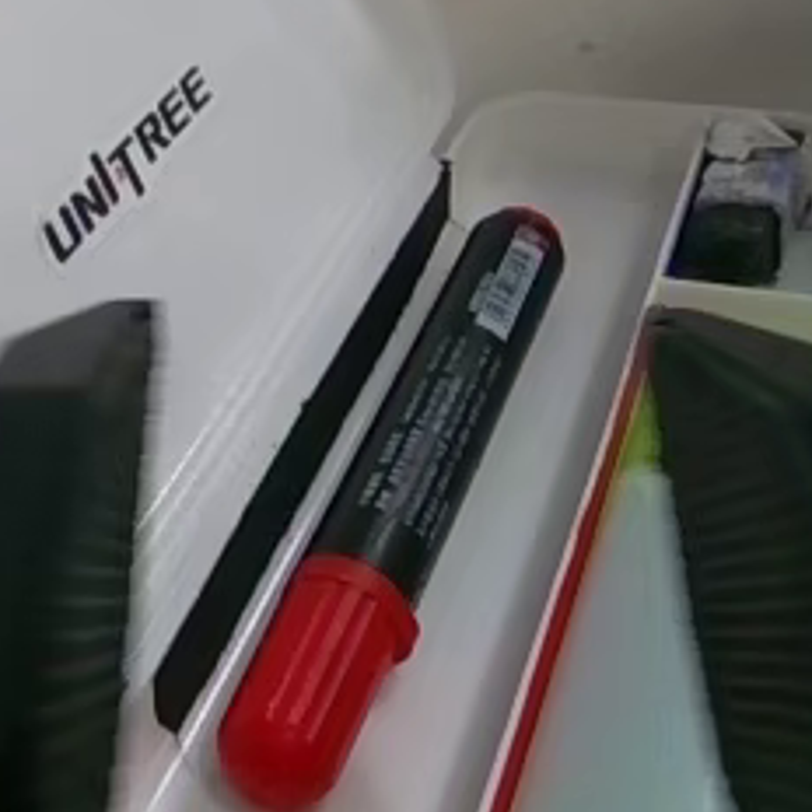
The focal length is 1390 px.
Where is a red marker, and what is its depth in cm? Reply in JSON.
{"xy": [348, 628], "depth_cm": 19.8}
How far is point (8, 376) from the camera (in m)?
0.085
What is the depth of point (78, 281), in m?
0.207
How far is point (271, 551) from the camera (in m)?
0.223
